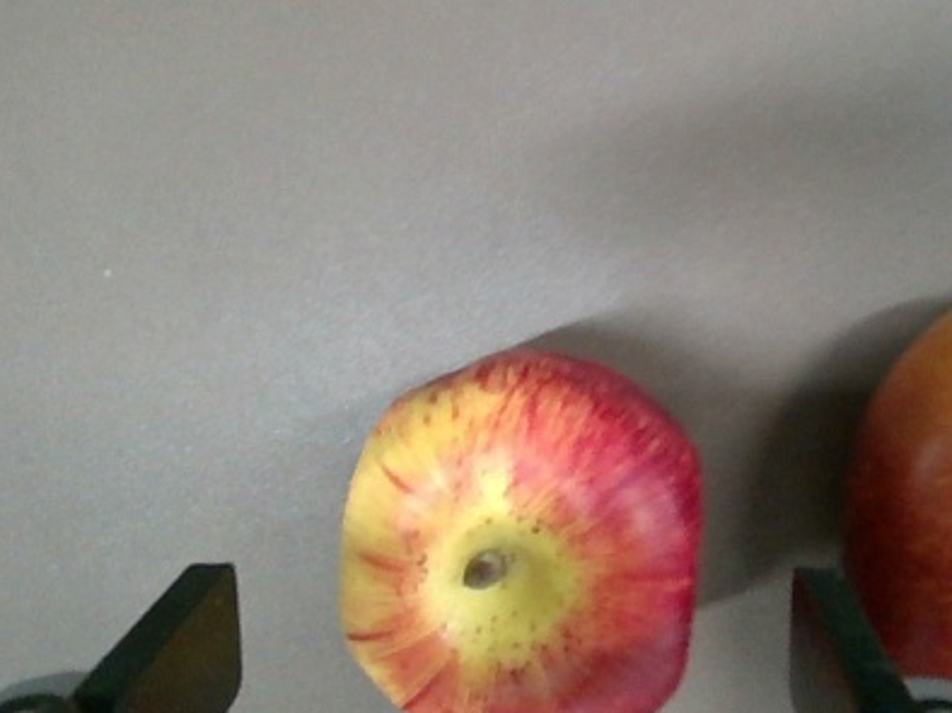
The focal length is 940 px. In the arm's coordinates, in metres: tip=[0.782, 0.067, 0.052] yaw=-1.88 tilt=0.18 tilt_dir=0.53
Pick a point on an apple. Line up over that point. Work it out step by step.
Apple: at (520, 557)
Where the gripper would land: (514, 618)
Gap right in the picture: about 0.004 m
Gap up in the picture: about 0.014 m
Picture right, in the arm's axes = (cos(yaw), sin(yaw)) = (cos(-1.88), sin(-1.88)) = (-0.304, -0.953)
Picture up, in the arm's axes = (-sin(yaw), cos(yaw)) = (0.953, -0.304)
Move = gap right * picture right + gap up * picture up = 0.004 * (-0.304, -0.953) + 0.014 * (0.953, -0.304) = (0.012, -0.008) m
New position = tip + move = (0.782, 0.067) + (0.012, -0.008) = (0.794, 0.059) m
Distance to move = sqrt(0.012^2 + (-0.008)^2) = 0.014 m
Lined up before the move (within 0.02 m)? 0.014 < 0.02, so yes
